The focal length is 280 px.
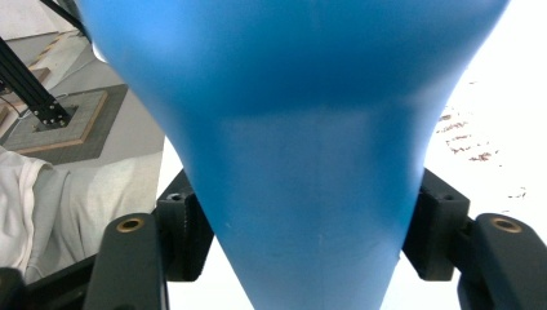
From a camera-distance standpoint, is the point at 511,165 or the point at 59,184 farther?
the point at 59,184

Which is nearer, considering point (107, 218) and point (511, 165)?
point (511, 165)

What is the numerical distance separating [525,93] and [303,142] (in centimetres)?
29.1

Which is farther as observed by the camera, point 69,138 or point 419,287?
point 69,138

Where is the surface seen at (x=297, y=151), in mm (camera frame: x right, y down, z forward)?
(4, 0, 44)

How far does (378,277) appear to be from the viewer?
75 millimetres

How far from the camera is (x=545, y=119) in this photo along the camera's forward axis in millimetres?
216

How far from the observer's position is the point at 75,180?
393 mm

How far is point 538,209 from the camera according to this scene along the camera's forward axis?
0.168 meters

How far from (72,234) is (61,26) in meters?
2.518

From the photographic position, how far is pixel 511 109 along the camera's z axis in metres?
0.227

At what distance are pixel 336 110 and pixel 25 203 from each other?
1.388 ft

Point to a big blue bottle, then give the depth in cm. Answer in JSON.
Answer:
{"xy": [289, 129], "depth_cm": 4.1}

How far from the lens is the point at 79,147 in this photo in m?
1.218

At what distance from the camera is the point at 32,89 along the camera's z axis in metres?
1.198

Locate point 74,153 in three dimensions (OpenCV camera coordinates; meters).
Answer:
(-0.855, -0.007, 1.197)

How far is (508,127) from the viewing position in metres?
0.215

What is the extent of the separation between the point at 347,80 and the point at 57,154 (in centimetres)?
150.2
